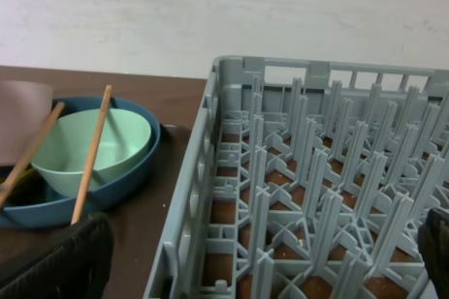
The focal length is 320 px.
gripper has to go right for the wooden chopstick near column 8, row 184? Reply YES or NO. NO.
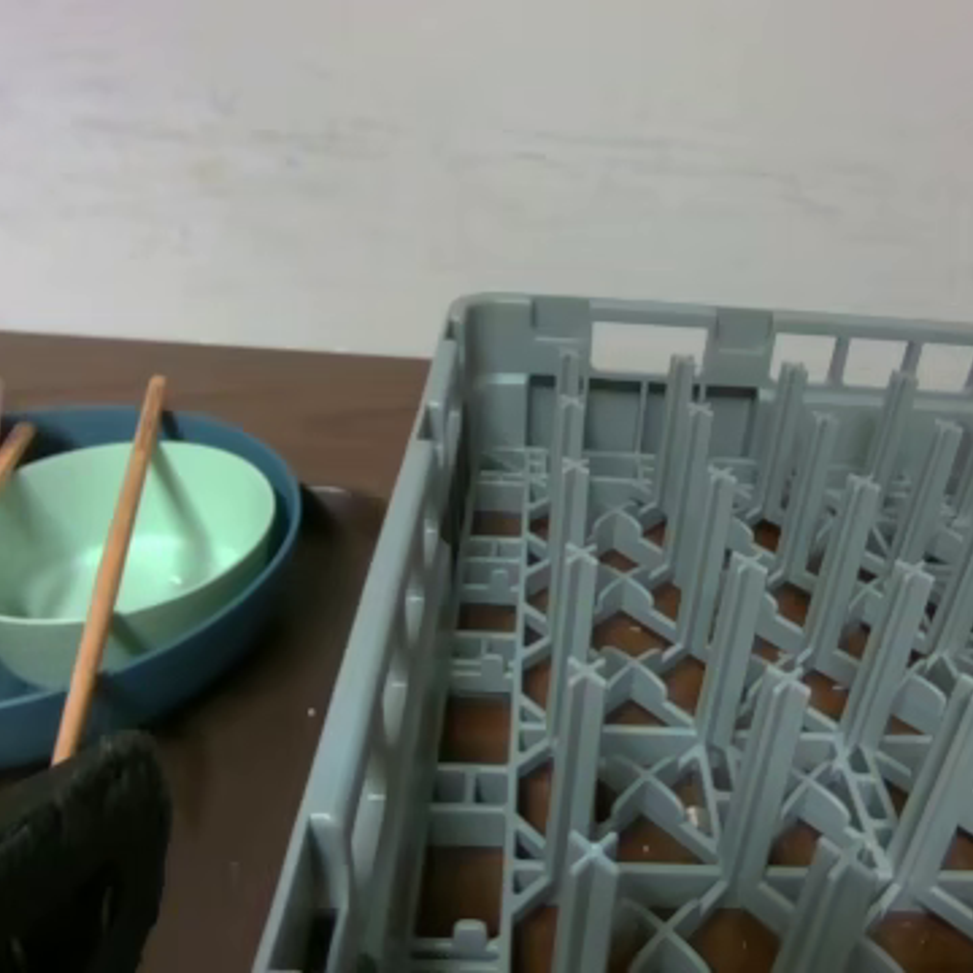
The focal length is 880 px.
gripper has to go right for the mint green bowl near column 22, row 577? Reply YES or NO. NO.
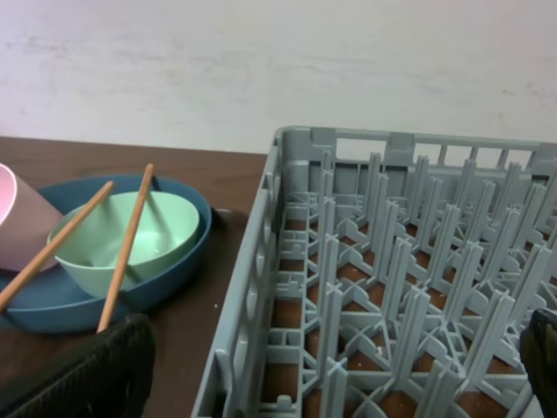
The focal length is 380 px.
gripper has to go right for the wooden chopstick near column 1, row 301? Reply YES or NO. NO.
